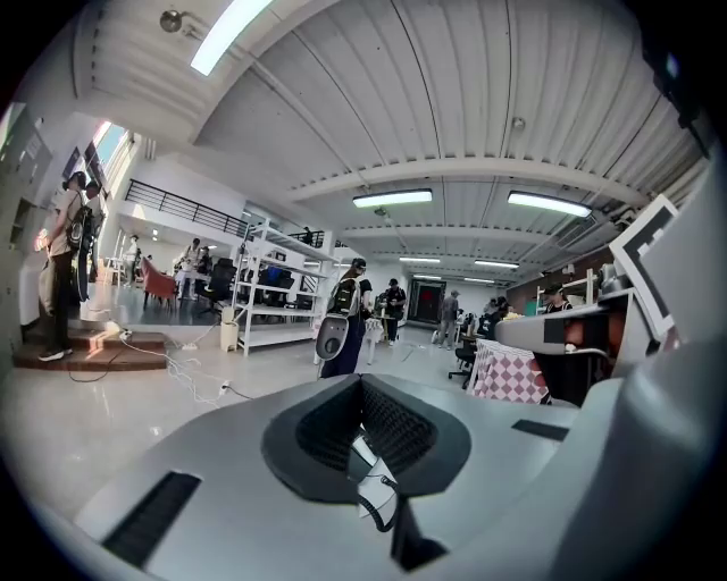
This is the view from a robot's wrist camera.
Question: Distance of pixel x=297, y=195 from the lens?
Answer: approx. 284.4 centimeters

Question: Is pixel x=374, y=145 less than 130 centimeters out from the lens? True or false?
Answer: false

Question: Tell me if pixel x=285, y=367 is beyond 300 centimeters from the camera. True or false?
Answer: false

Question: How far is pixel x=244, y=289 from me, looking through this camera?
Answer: approx. 304.0 centimeters

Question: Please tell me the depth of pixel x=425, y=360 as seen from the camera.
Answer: approx. 330.6 centimeters

